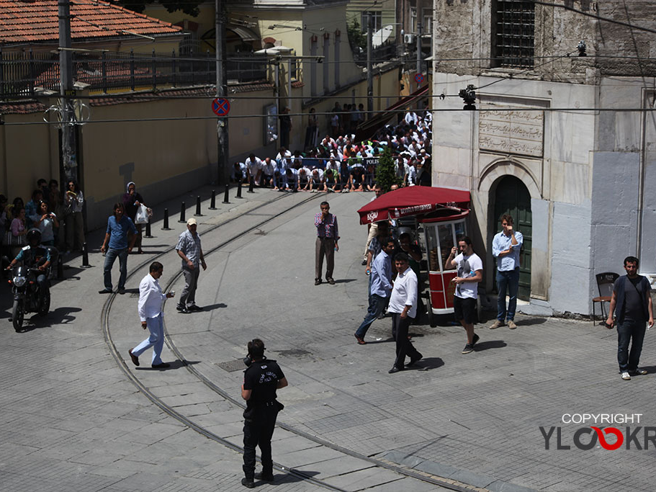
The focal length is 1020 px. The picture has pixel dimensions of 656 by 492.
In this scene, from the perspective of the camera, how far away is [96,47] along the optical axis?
28.4 metres

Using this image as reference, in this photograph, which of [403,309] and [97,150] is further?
[97,150]

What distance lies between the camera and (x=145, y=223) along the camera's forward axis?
21.6m

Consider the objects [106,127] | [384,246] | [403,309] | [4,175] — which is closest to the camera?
[403,309]

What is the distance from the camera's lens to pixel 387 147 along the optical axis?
105ft

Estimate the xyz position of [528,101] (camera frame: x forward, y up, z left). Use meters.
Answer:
(16.79, 2.37, -3.29)

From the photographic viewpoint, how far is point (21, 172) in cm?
2138

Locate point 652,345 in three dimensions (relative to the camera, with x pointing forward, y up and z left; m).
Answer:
(15.00, -1.46, -4.76)

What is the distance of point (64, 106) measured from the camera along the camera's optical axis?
793 inches

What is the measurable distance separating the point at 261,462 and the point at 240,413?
215 centimetres

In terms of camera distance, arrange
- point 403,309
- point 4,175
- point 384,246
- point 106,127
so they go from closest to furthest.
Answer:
point 403,309 < point 384,246 < point 4,175 < point 106,127

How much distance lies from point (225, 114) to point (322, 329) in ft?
50.6

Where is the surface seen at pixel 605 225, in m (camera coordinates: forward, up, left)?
(16.22, 0.32, -4.41)

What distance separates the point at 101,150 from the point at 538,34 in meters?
11.7

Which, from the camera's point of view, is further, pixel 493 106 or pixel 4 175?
pixel 4 175

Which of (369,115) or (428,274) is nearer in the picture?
(428,274)

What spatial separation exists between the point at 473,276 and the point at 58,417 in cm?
618

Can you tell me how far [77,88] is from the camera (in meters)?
22.7

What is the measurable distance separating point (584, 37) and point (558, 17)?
594mm

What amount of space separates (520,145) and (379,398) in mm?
5882

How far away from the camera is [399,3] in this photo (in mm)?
69113

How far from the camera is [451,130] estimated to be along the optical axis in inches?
710

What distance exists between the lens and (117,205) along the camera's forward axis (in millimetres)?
17728
